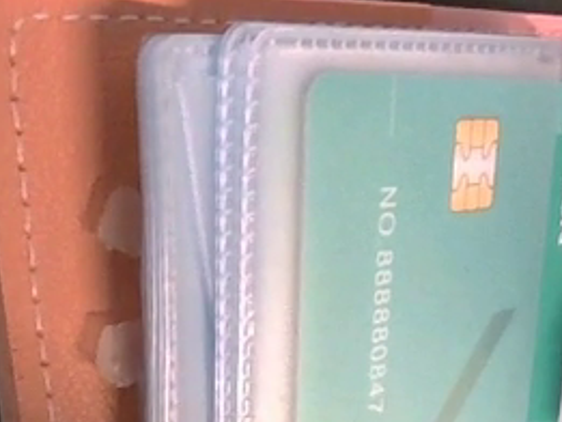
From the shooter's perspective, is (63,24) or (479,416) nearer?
(63,24)

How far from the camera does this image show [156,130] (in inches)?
2.93

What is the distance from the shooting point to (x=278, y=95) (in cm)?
8.1

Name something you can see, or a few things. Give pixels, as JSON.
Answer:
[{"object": "clear sleeves", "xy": [192, 345]}]

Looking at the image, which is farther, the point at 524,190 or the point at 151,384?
the point at 524,190

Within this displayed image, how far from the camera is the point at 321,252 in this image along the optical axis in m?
0.087

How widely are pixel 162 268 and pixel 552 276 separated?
64 millimetres

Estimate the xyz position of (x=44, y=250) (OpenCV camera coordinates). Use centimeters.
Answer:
(-2.1, 0.4, 7.3)

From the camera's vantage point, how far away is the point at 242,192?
7.9cm

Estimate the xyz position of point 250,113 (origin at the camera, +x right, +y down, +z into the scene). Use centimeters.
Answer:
(-0.3, -0.9, 7.9)

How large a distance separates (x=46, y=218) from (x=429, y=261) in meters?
0.046

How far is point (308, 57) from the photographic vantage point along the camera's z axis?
8.2 cm

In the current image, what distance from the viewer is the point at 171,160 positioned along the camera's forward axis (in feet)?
0.247

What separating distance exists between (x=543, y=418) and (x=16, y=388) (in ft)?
0.266

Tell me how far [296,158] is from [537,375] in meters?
0.059

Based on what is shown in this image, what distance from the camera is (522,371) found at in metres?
0.117

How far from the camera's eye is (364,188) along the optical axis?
0.295ft
